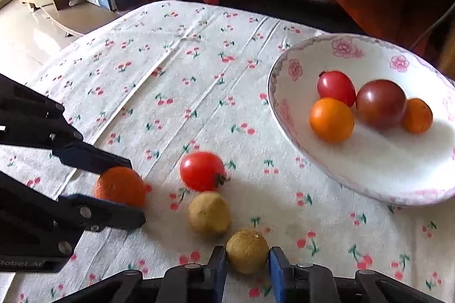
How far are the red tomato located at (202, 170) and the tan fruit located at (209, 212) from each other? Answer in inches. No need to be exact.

About 1 inch.

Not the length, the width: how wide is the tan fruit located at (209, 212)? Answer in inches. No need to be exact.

Maybe 1 inch.

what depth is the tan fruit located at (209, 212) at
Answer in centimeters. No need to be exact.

It's 16 centimeters away.

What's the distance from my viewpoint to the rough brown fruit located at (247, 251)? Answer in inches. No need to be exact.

Approximately 5 inches.

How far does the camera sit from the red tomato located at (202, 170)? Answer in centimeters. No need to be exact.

18 centimeters, roughly.

